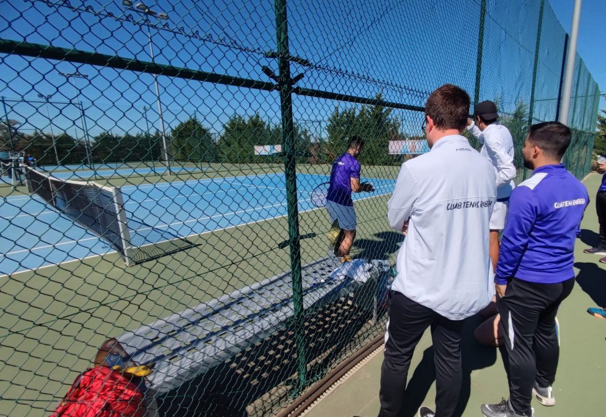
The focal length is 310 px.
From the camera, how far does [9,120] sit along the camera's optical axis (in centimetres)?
197

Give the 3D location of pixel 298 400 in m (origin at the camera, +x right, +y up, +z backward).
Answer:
(-0.04, -1.48, -2.39)

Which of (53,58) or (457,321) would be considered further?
(457,321)

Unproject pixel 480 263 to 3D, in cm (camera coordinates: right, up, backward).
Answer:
(93, -29, -163)

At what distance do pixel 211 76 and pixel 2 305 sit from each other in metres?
4.89

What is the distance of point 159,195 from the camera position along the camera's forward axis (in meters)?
16.0

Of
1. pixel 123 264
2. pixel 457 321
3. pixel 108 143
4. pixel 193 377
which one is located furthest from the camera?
pixel 123 264

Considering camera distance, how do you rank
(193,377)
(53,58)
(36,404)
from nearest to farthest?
1. (53,58)
2. (193,377)
3. (36,404)

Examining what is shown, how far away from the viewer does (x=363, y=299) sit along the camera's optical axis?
344cm

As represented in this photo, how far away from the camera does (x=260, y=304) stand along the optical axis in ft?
8.81

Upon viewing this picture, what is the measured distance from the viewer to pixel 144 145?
9.07 feet

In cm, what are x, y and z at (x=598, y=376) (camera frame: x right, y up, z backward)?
(238, -135, -250)

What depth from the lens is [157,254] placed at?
20.0 feet

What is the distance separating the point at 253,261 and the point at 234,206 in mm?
6837

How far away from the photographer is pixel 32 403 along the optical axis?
2520 mm

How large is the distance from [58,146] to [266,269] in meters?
3.67

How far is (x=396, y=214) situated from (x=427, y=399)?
161cm

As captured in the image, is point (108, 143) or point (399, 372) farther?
point (108, 143)

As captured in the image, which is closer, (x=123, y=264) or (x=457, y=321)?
(x=457, y=321)

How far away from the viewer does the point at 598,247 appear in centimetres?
515

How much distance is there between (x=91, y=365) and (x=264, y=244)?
3.83 metres

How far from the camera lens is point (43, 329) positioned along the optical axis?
143 inches

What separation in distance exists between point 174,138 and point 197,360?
5.16 feet
